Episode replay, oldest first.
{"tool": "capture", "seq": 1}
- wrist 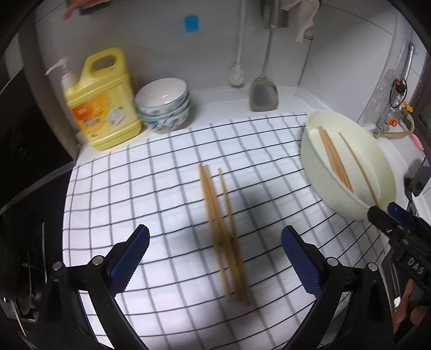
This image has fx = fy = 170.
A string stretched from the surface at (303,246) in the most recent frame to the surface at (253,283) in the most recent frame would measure 164 millimetres.
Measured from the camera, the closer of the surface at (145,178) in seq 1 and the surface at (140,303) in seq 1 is the surface at (140,303) in seq 1.
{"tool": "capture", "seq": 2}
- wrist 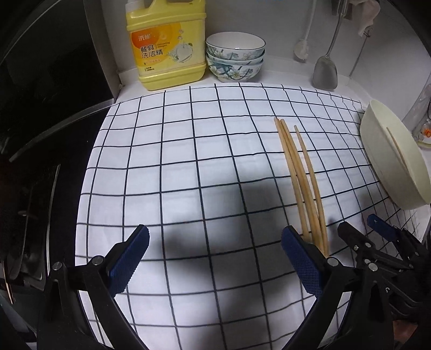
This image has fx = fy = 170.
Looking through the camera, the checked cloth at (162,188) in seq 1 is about 280 millimetres away.
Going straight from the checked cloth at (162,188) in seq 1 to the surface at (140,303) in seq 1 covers 197 millimetres.
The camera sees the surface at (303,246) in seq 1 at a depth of 80 millimetres.
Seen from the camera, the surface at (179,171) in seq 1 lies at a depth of 301 millimetres.
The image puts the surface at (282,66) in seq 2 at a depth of 349 millimetres.
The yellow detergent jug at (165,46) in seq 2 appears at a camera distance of 207 millimetres.
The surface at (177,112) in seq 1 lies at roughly 305 millimetres from the camera.
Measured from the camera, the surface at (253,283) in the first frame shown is 199 millimetres away.
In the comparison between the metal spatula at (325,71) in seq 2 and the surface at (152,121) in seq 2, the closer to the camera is the surface at (152,121) in seq 2.
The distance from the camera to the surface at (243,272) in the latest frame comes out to 148 millimetres.
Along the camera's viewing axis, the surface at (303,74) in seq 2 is 362 millimetres out.
